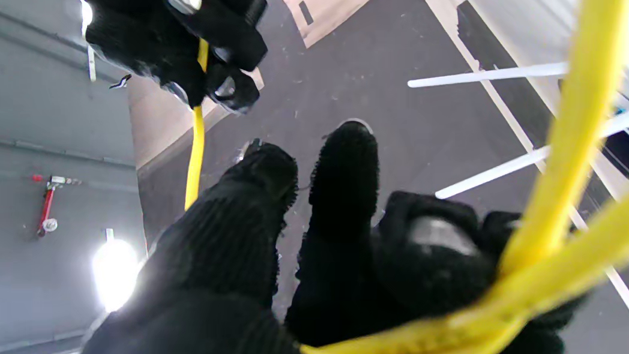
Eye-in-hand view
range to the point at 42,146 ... 201.6 cm
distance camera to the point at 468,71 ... 62.5 cm
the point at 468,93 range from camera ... 61.9 cm
